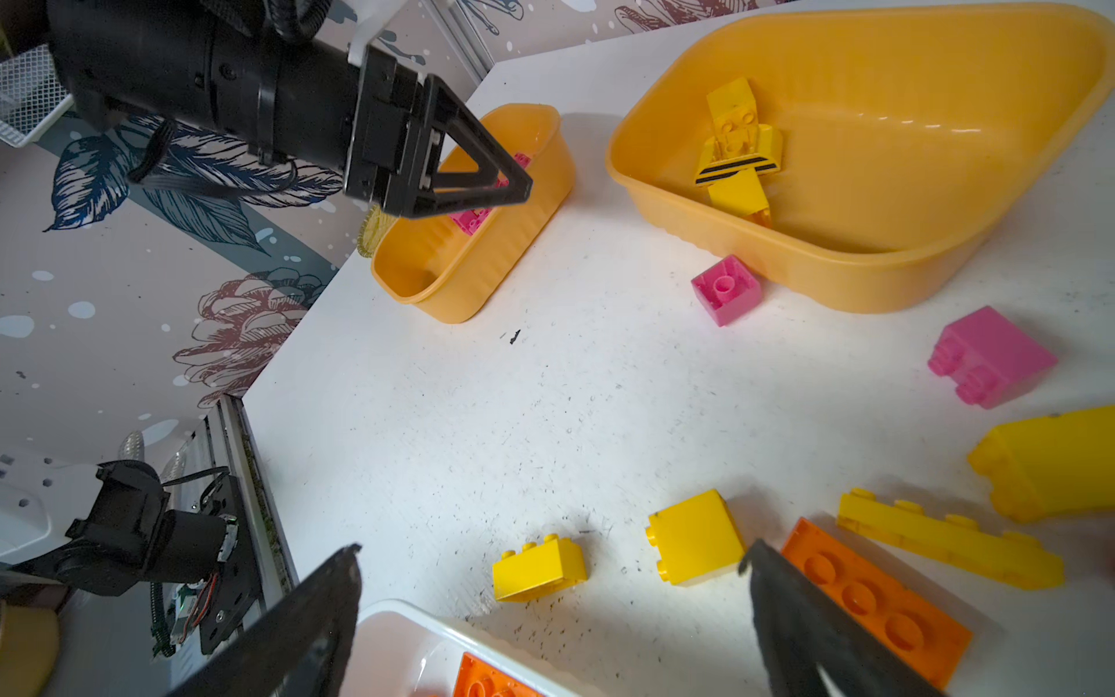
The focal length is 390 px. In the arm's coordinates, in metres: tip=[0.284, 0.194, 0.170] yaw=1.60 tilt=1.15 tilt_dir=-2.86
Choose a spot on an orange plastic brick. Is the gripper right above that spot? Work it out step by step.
Orange plastic brick: at (915, 630)
Going straight down, the gripper lands at: (698, 605)
Offset right in the image: about 0.087 m
Offset up in the image: about -0.012 m
Image right, in the arm's axes = (cos(yaw), sin(yaw)) = (cos(1.60), sin(1.60)) = (-0.029, 1.000)
Image up, in the arm's axes = (-sin(yaw), cos(yaw)) = (-1.000, -0.029)
Move = offset right * image right + offset up * image up = 0.087 * (-0.029, 1.000) + (-0.012) * (-1.000, -0.029) = (0.009, 0.087) m
Goal = tip + move = (0.284, 0.194) + (0.009, 0.087) = (0.293, 0.281) m
Distance to move = sqrt(0.009^2 + 0.087^2) = 0.087 m
Lined up (within 0.02 m)? 0.087 >= 0.02, so no
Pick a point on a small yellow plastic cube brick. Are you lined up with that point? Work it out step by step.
Small yellow plastic cube brick: at (694, 535)
Going straight down, the gripper lands at: (698, 605)
Offset right in the image: about 0.011 m
Offset up in the image: about 0.026 m
Image right, in the arm's axes = (cos(yaw), sin(yaw)) = (cos(1.60), sin(1.60)) = (-0.029, 1.000)
Image up, in the arm's axes = (-sin(yaw), cos(yaw)) = (-1.000, -0.029)
Move = offset right * image right + offset up * image up = 0.011 * (-0.029, 1.000) + 0.026 * (-1.000, -0.029) = (-0.026, 0.010) m
Goal = tip + move = (0.284, 0.194) + (-0.026, 0.010) = (0.258, 0.204) m
Distance to move = sqrt((-0.026)^2 + 0.010^2) = 0.028 m
Lined up (within 0.02 m)? 0.028 >= 0.02, so no
